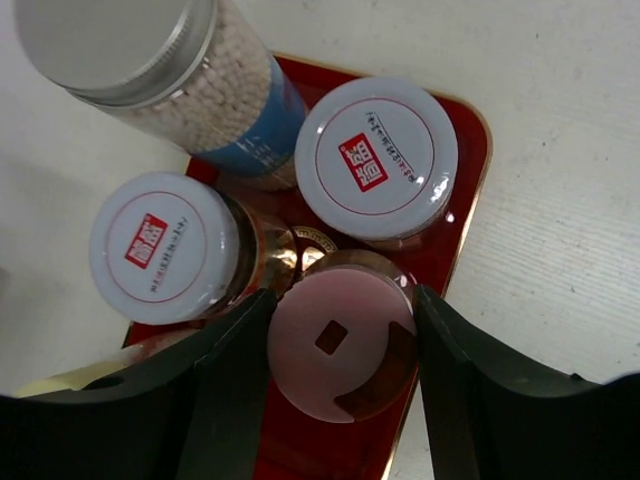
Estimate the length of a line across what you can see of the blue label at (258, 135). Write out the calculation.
Real span ≈ 5.0 cm
Edge pixels: (231, 171), (295, 88)
Span in pixels = √((295 - 231)² + (171 - 88)²) = 105 px
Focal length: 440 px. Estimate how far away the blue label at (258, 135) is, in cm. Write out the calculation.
Distance from the camera = focal length × real span / span in pixels = 440 × 5.0 / 105 = 21.0 cm
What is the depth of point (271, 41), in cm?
28.1
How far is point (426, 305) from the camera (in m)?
0.121
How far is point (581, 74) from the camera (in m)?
0.248
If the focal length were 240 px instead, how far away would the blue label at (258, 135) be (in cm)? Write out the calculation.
Distance from the camera = focal length × real span / span in pixels = 240 × 5.0 / 105 = 11.4 cm
